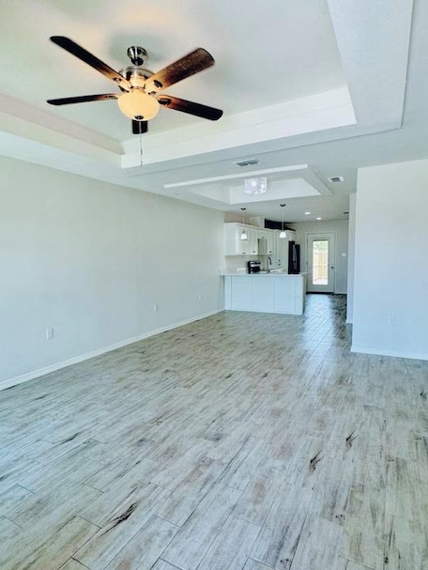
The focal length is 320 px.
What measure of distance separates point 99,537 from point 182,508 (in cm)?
43

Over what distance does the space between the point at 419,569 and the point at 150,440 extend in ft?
5.64

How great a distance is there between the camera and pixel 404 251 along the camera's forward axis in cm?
411

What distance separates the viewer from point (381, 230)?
13.9ft

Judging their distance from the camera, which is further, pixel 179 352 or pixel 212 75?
pixel 179 352

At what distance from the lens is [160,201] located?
5705 millimetres

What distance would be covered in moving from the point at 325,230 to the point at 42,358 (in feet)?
30.8

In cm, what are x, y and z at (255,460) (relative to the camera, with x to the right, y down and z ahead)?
(28, 119, 215)

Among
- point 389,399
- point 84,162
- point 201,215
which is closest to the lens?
point 389,399

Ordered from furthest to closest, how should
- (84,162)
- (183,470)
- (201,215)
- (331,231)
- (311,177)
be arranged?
(331,231) → (201,215) → (311,177) → (84,162) → (183,470)

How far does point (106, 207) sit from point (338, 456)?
13.5 feet

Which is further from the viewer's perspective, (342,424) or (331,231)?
(331,231)

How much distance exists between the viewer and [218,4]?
1767 mm

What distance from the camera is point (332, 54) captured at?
220cm

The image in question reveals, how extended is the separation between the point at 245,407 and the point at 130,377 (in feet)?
4.86

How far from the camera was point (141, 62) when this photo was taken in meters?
2.15

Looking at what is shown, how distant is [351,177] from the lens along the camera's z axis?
15.5 ft

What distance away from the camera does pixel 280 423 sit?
2634 millimetres

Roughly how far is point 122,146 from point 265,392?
3260 millimetres

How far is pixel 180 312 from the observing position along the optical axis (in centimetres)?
637

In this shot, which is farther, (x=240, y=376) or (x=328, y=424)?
(x=240, y=376)

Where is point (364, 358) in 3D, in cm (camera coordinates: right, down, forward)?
(196, 96, 417)

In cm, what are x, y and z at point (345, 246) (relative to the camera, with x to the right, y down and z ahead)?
(426, -122, 1044)
